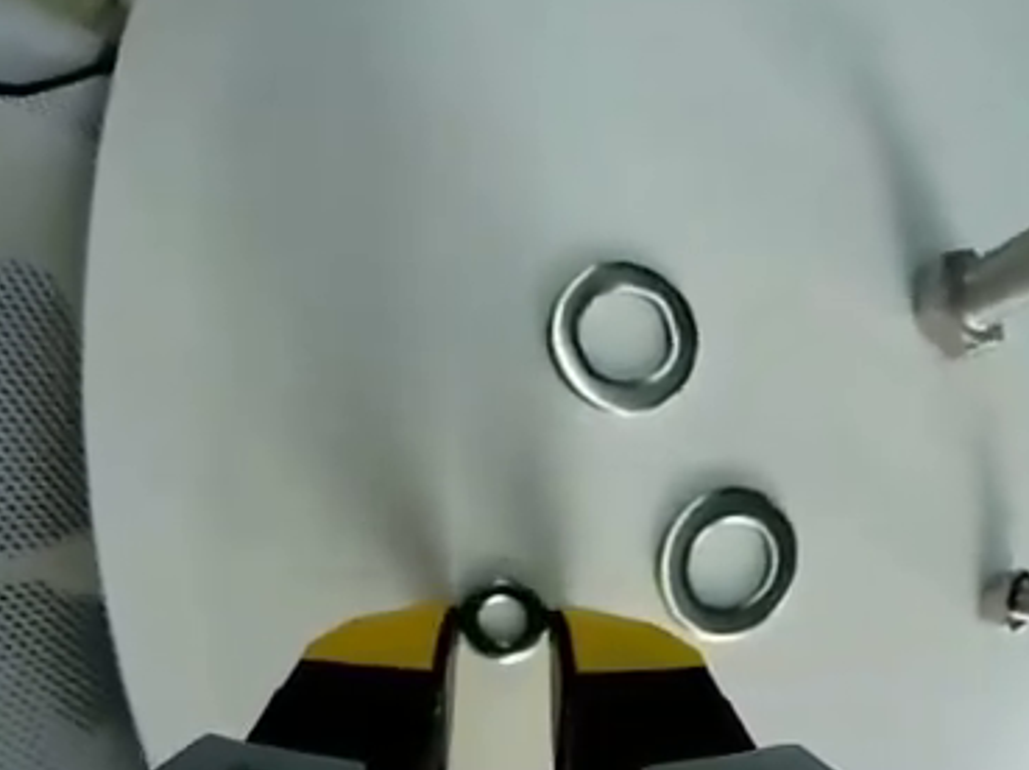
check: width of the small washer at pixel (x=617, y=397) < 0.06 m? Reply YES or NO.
YES.
